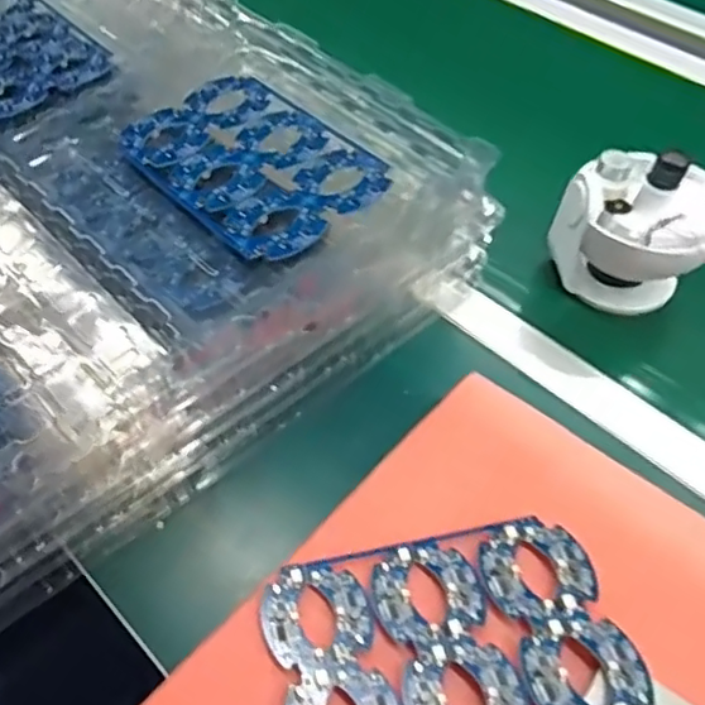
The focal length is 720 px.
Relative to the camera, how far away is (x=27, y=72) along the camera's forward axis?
2.120 feet

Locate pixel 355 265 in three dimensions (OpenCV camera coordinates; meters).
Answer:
(-0.001, -0.055, 0.502)

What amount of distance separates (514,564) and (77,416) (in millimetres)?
285

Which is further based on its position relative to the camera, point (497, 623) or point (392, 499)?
point (392, 499)

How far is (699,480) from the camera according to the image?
2.115ft

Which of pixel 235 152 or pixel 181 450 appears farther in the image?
pixel 235 152

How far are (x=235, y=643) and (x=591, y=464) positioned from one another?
0.27m

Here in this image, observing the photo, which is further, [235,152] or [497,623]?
[235,152]

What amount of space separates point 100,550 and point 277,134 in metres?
0.35

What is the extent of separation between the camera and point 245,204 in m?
0.55

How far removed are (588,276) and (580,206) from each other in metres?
0.07

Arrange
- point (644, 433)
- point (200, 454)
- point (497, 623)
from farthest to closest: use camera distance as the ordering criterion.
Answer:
point (644, 433), point (200, 454), point (497, 623)

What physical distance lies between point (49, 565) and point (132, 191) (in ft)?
0.98

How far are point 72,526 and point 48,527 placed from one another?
2.1 cm

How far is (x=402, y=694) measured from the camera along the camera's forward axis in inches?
15.87

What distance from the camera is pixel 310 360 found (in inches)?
20.58

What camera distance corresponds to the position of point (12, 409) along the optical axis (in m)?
0.44

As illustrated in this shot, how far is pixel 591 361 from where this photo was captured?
28.01 inches

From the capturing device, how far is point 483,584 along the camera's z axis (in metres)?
0.45

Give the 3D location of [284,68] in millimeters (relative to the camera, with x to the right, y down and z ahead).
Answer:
(-65, -247, 675)

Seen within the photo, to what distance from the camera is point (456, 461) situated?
1.721 ft

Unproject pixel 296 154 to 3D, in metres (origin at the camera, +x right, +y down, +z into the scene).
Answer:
(-0.048, -0.149, 0.581)

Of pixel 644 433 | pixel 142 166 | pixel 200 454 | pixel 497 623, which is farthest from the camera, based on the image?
pixel 644 433
